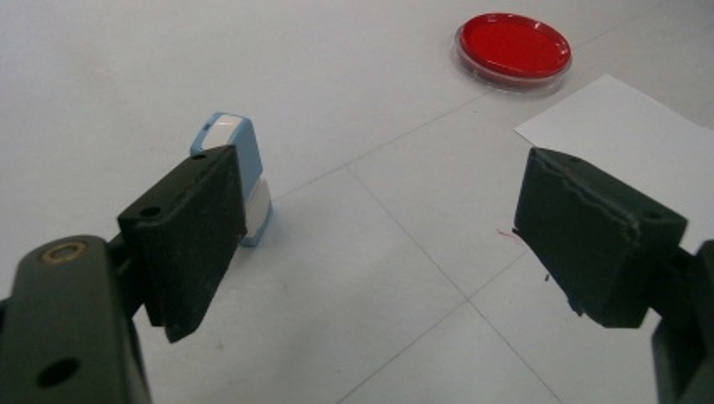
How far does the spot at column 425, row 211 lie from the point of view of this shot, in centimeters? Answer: Its depth is about 18.3 centimeters.
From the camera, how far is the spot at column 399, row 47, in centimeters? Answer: 26.6 centimeters or so.
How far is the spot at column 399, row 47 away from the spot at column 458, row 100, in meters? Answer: 0.066 meters or so.
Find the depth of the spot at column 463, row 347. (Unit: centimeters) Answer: Its depth is about 14.6 centimeters.
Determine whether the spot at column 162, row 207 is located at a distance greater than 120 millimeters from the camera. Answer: No.
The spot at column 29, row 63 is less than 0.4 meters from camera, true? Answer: Yes.
